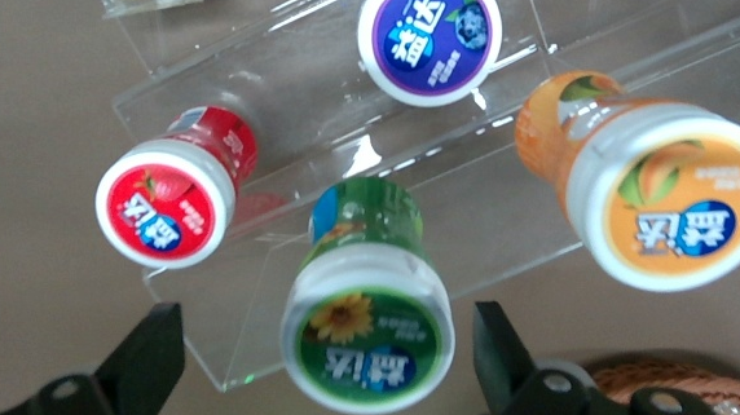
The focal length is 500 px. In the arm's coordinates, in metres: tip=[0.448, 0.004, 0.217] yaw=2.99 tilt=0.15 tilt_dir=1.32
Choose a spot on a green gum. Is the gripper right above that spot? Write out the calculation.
Green gum: at (368, 322)
Going straight down, the gripper lands at: (332, 307)
Gap right in the image ≈ 0.012 m
Gap up in the image ≈ -0.003 m
Image right, in the arm's axes = (cos(yaw), sin(yaw)) = (cos(2.99), sin(2.99)) = (-0.989, 0.151)
Image up, in the arm's axes = (-sin(yaw), cos(yaw)) = (-0.151, -0.989)
Move = gap right × image right + gap up × image up = 0.012 × (-0.989, 0.151) + (-0.003) × (-0.151, -0.989) = (-0.011, 0.005) m
Goal = tip + move = (0.448, 0.004) + (-0.011, 0.005) = (0.437, 0.009) m
Length of the move = √((-0.011)² + 0.005²) = 0.012 m
Lined up (within 0.02 m)? 0.012 < 0.02, so yes
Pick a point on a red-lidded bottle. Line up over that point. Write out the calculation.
Red-lidded bottle: at (171, 201)
Going straight down, the gripper lands at: (332, 307)
Gap right in the image ≈ -0.071 m
Gap up in the image ≈ 0.012 m
Image right, in the arm's axes = (cos(yaw), sin(yaw)) = (cos(2.99), sin(2.99)) = (-0.989, 0.151)
Image up, in the arm's axes = (-sin(yaw), cos(yaw)) = (-0.151, -0.989)
Move = gap right × image right + gap up × image up = -0.071 × (-0.989, 0.151) + 0.012 × (-0.151, -0.989) = (0.068, -0.023) m
Goal = tip + move = (0.448, 0.004) + (0.068, -0.023) = (0.516, -0.019) m
Length of the move = √(0.068² + (-0.023)²) = 0.072 m
Lined up before the move (within 0.02 m)? 0.072 ≥ 0.02, so no
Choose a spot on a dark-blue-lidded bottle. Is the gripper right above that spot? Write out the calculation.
Dark-blue-lidded bottle: at (430, 34)
Going straight down, the gripper lands at: (332, 307)
Gap right in the image ≈ 0.036 m
Gap up in the image ≈ 0.078 m
Image right, in the arm's axes = (cos(yaw), sin(yaw)) = (cos(2.99), sin(2.99)) = (-0.989, 0.151)
Image up, in the arm's axes = (-sin(yaw), cos(yaw)) = (-0.151, -0.989)
Move = gap right × image right + gap up × image up = 0.036 × (-0.989, 0.151) + 0.078 × (-0.151, -0.989) = (-0.047, -0.072) m
Goal = tip + move = (0.448, 0.004) + (-0.047, -0.072) = (0.401, -0.068) m
Length of the move = √((-0.047)² + (-0.072)²) = 0.086 m
Lined up (within 0.02 m)? 0.086 ≥ 0.02, so no
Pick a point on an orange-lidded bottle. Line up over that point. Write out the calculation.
Orange-lidded bottle: at (656, 194)
Going straight down, the gripper lands at: (332, 307)
Gap right in the image ≈ 0.093 m
Gap up in the image ≈ 0.038 m
Image right, in the arm's axes = (cos(yaw), sin(yaw)) = (cos(2.99), sin(2.99)) = (-0.989, 0.151)
Image up, in the arm's axes = (-sin(yaw), cos(yaw)) = (-0.151, -0.989)
Move = gap right × image right + gap up × image up = 0.093 × (-0.989, 0.151) + 0.038 × (-0.151, -0.989) = (-0.098, -0.024) m
Goal = tip + move = (0.448, 0.004) + (-0.098, -0.024) = (0.350, -0.020) m
Length of the move = √((-0.098)² + (-0.024)²) = 0.101 m
Lined up before the move (within 0.02 m)? 0.101 ≥ 0.02, so no
